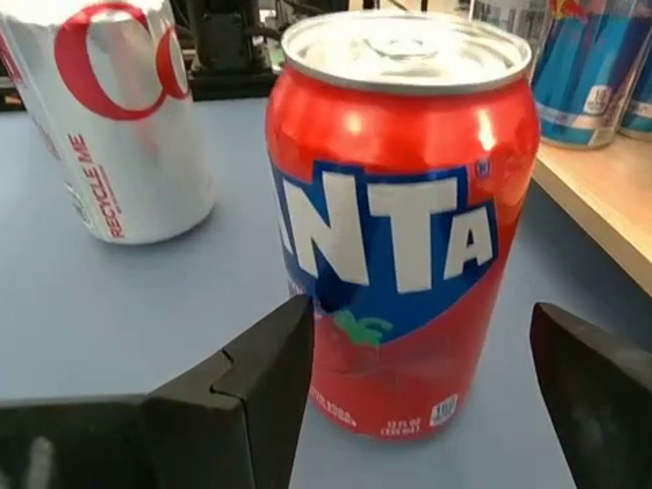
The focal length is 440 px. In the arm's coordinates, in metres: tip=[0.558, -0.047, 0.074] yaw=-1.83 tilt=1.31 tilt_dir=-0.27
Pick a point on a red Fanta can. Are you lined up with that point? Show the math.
Red Fanta can: at (404, 219)
Going straight down, the gripper lands at: (428, 320)
Gap right in the image: about -0.007 m
Gap up in the image: about -0.001 m
Image right, in the arm's axes = (cos(yaw), sin(yaw)) = (cos(-1.83), sin(-1.83)) = (-0.256, -0.967)
Image up, in the arm's axes = (-sin(yaw), cos(yaw)) = (0.967, -0.256)
Move = gap right * image right + gap up * image up = -0.007 * (-0.256, -0.967) + (-0.001) * (0.967, -0.256) = (0.001, 0.007) m
Target = tip + move = (0.558, -0.047) + (0.001, 0.007) = (0.559, -0.040) m
Distance to move = sqrt(0.001^2 + 0.007^2) = 0.007 m
Lined up (within 0.02 m)? 0.007 < 0.02, so yes
